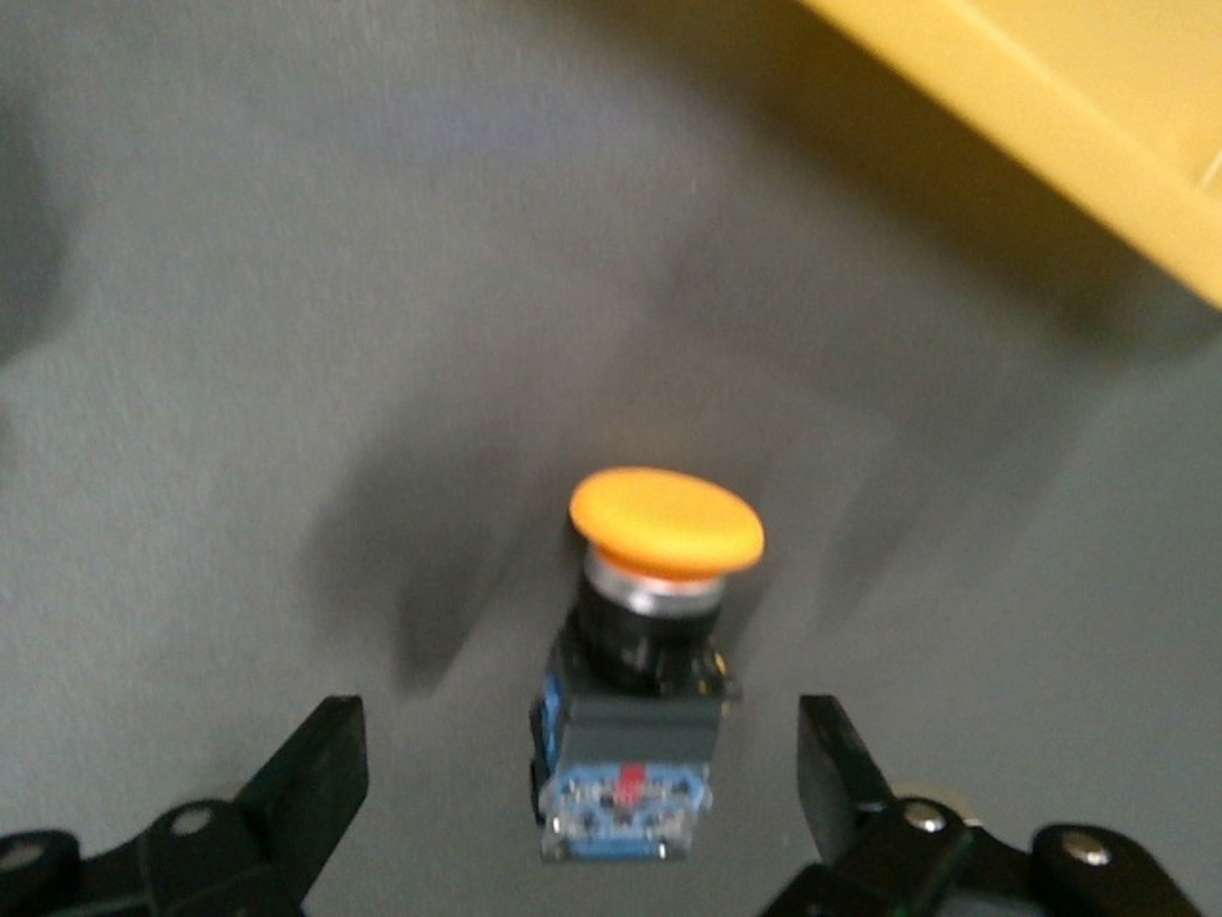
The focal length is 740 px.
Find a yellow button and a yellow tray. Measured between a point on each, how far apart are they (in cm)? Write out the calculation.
Yellow button: at (659, 524), depth ≈ 13.7 cm
Yellow tray: at (1033, 62), depth ≈ 12.7 cm
Difference in the image plane ≈ 10.3 cm
Depth difference = 13.7 - 12.7 = 1.0 cm
Straight-line distance = sqrt(difference in the image plane^2 + depth difference^2) = sqrt(10.3^2 + 1.0^2) = 10.3 cm
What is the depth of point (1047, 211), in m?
0.171
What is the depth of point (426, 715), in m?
0.167
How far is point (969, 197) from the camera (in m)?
0.165
